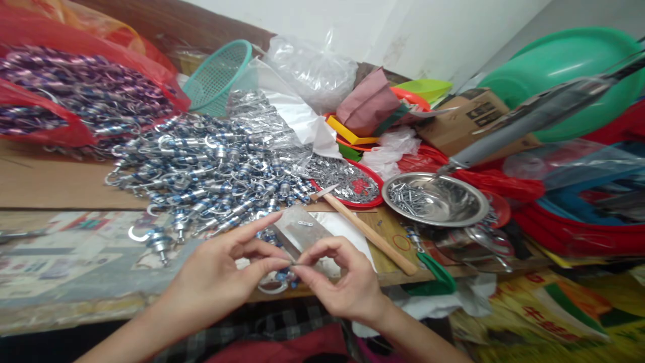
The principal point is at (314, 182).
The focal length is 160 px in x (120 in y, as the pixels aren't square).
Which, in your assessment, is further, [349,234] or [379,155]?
[379,155]

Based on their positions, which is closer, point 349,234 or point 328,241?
point 328,241

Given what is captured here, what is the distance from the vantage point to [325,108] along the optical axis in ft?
1.765

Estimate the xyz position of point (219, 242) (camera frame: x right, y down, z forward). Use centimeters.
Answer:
(-8.1, 6.8, 13.7)

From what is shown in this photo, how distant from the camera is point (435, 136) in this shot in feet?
1.533

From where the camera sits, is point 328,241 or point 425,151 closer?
point 328,241

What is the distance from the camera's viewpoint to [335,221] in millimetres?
344

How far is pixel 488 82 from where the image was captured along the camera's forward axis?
428 mm

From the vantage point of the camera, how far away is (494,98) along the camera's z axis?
14.46 inches

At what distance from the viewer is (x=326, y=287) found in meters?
0.157

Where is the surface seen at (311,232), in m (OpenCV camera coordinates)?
(-0.004, 0.105, 0.254)

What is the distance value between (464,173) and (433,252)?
32.1 centimetres

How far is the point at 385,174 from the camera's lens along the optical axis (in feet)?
1.617

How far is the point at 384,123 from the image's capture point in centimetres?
41.2

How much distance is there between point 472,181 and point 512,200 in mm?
151

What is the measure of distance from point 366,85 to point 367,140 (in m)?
0.187

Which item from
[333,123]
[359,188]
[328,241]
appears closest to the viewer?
[328,241]

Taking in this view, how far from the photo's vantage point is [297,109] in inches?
16.73

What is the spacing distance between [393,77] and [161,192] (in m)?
0.789

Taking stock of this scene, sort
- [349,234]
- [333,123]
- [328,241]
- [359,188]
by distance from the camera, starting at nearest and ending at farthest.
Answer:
[328,241] < [349,234] < [359,188] < [333,123]

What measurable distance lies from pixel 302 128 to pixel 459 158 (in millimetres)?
330

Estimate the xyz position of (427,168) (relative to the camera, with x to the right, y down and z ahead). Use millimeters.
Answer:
(338, -59, 475)

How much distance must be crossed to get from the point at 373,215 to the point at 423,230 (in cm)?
13.0
